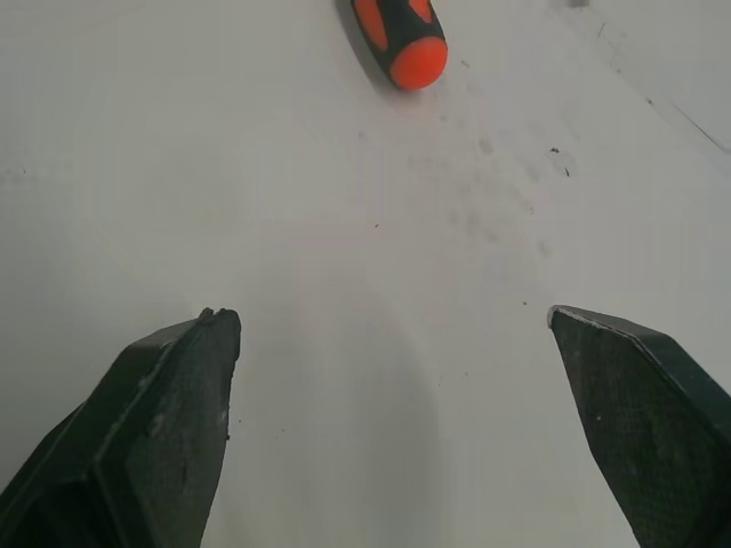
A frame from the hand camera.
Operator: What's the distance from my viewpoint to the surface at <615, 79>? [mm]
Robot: roughly 252 mm
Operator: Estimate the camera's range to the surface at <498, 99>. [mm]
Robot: roughly 201 mm
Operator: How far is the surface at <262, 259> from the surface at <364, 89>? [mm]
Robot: roughly 84 mm
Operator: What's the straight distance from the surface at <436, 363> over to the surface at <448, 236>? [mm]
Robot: roughly 47 mm
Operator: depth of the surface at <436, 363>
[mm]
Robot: roughly 135 mm
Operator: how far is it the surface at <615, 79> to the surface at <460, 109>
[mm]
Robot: roughly 126 mm
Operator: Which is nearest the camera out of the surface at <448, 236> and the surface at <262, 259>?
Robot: the surface at <262, 259>
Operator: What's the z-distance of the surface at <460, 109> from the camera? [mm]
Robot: roughly 188 mm
